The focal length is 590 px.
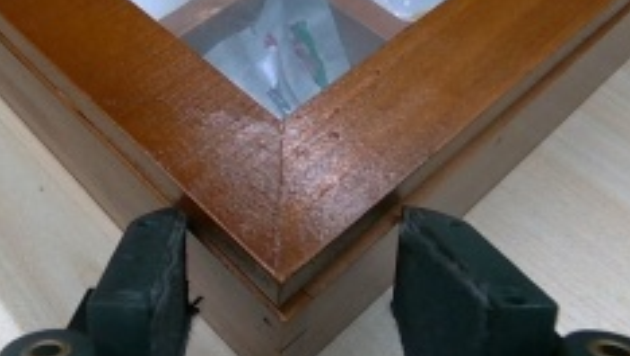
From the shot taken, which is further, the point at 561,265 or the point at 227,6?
the point at 561,265

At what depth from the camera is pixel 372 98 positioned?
108 millimetres

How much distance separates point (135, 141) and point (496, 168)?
86 mm

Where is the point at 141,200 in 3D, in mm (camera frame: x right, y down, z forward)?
(-32, 4, 104)

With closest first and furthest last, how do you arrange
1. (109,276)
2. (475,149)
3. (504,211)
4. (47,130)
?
(109,276) → (475,149) → (47,130) → (504,211)

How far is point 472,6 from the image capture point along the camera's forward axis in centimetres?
12.2

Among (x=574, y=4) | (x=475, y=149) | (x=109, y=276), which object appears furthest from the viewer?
(x=574, y=4)

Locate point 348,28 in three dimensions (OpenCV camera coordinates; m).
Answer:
(0.007, -0.033, 0.133)

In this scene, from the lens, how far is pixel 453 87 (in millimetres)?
111

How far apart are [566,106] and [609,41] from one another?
0.077 ft

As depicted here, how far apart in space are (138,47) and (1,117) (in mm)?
91

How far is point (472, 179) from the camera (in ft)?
0.407

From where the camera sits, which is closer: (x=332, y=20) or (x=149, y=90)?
(x=149, y=90)

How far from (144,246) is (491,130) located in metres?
0.061

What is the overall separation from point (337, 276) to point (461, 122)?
38 mm

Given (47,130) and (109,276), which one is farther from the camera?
(47,130)

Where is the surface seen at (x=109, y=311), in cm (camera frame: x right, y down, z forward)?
(-2.4, 1.6, 6.5)

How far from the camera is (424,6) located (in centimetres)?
15.5

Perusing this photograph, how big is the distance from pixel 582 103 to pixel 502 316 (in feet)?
0.476

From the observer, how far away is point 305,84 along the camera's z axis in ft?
0.409

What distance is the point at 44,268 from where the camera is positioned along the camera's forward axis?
0.148 m

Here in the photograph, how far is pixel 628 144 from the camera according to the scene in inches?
7.45

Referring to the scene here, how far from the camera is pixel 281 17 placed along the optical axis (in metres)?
0.133
